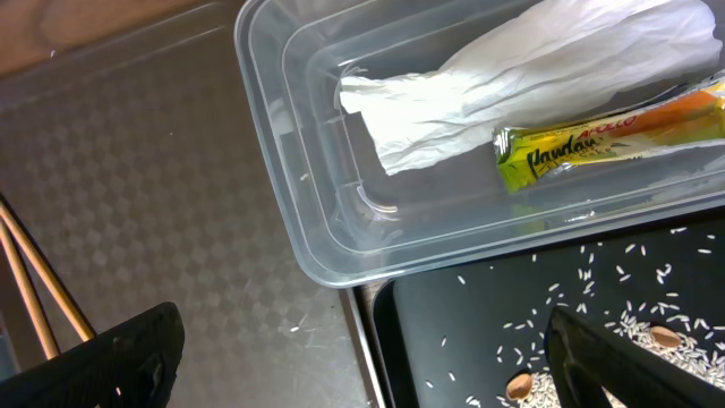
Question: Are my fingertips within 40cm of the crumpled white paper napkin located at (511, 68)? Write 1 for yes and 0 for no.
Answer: 1

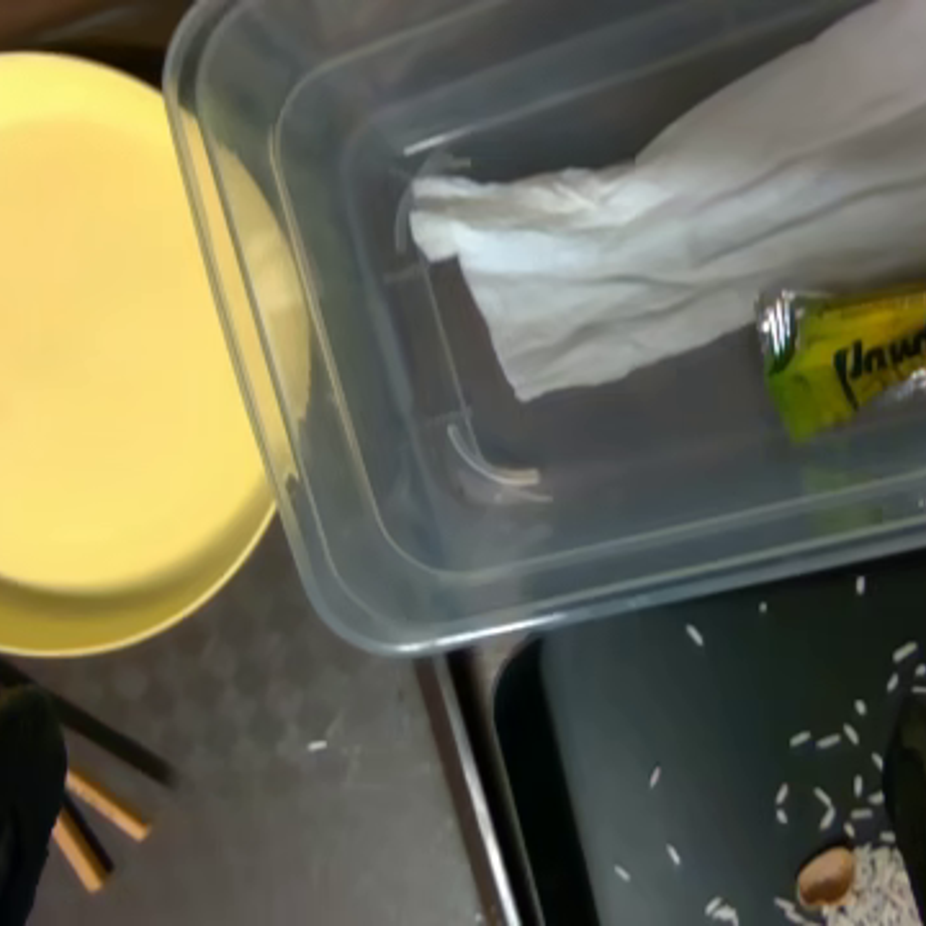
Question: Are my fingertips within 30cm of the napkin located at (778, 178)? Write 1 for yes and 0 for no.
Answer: 1

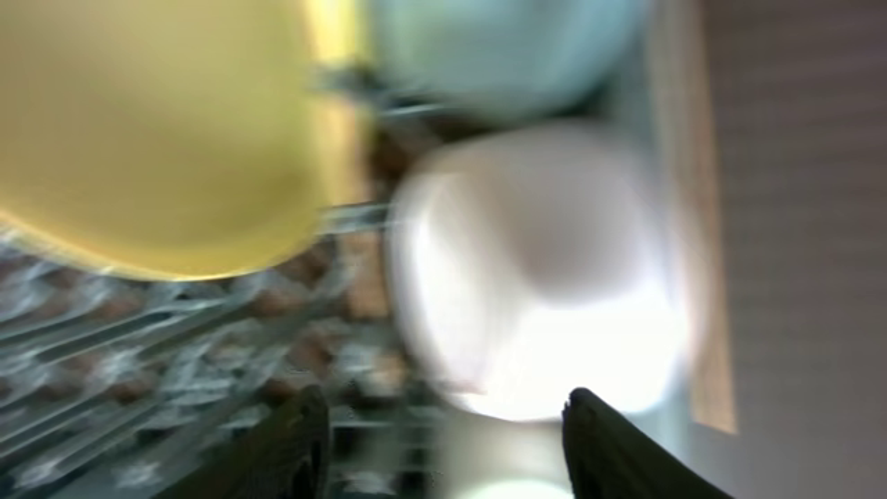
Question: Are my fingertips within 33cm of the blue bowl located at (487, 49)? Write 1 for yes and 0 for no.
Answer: 1

